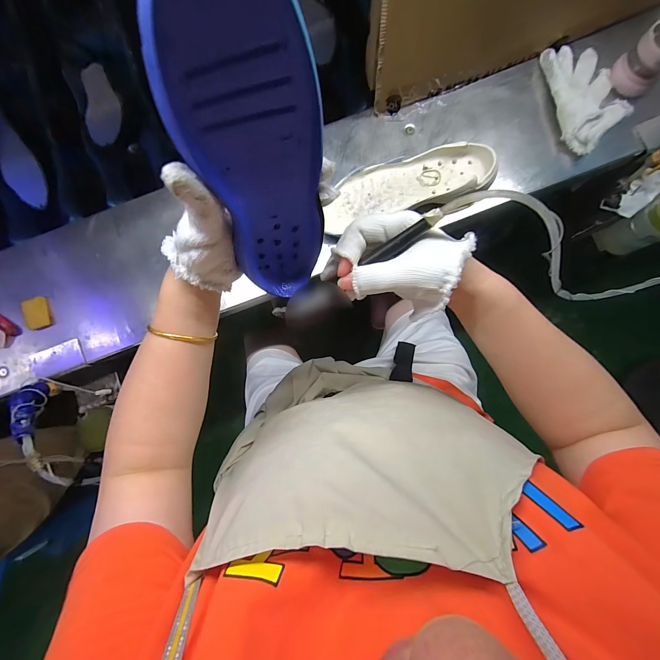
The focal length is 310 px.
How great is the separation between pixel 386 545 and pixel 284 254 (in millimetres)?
240

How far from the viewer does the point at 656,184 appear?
54.6cm

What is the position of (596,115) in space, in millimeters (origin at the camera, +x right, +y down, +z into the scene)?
(419, -337, 487)

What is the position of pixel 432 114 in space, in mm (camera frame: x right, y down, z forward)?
(172, -363, 524)

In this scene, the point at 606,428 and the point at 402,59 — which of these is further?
the point at 402,59

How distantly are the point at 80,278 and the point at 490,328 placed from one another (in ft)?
2.071

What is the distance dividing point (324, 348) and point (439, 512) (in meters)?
0.787

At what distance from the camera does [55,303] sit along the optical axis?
0.534 metres

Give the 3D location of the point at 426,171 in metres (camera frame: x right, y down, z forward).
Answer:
(0.154, -0.252, 0.494)

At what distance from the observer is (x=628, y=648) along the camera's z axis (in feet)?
0.436

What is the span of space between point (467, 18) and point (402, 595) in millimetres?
661

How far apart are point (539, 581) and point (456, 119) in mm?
612

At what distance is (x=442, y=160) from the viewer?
492 millimetres

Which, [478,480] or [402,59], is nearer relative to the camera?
[478,480]

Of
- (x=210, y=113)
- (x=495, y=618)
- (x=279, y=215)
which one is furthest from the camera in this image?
(x=279, y=215)

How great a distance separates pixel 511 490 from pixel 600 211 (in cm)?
68.6

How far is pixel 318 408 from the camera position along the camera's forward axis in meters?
0.296

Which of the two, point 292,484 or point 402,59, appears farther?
point 402,59

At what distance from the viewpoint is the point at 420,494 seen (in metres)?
0.190

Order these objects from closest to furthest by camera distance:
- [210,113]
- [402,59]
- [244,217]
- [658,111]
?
[210,113], [244,217], [402,59], [658,111]

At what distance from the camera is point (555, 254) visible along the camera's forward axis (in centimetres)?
29.6

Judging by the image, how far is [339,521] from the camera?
0.571ft

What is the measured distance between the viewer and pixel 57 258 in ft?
1.758
